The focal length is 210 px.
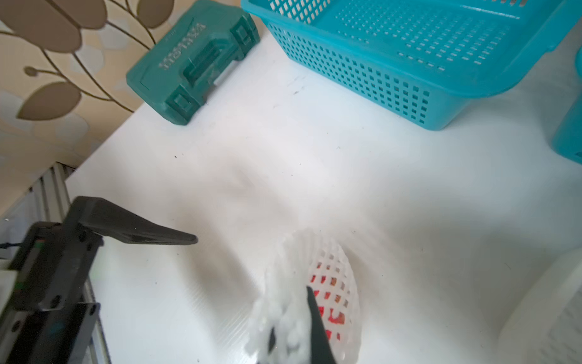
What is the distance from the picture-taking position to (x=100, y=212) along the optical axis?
174 millimetres

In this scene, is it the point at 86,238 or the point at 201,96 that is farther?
the point at 201,96

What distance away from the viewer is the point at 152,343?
10.29 inches

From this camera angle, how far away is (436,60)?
0.285m

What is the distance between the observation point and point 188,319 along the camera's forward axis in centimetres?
25.9

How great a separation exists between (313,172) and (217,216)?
0.481 feet

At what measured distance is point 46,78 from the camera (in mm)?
427

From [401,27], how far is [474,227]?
0.969 feet

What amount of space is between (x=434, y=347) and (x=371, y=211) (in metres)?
0.121

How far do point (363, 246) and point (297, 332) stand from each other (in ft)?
0.578

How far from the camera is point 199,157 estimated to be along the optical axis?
35.7 centimetres

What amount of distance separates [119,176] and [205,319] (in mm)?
315

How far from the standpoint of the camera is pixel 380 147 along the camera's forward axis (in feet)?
0.865

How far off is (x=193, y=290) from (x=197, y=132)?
0.798 feet

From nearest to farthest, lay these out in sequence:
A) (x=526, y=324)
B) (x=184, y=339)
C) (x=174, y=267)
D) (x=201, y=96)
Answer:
(x=526, y=324), (x=184, y=339), (x=174, y=267), (x=201, y=96)

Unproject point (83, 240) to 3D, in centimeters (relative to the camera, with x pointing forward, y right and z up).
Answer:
(17.5, -17.0, -4.4)

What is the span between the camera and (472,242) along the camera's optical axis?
20.0 cm

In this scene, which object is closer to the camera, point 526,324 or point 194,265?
point 526,324

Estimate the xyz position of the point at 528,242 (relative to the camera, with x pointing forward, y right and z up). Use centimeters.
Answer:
(18.8, 21.1, -5.0)

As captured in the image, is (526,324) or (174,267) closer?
(526,324)

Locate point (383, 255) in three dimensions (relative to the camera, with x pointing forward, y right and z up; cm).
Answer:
(21.9, 9.6, -7.1)

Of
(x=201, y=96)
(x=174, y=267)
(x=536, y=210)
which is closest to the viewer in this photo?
(x=536, y=210)

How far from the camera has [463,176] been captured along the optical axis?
0.223m
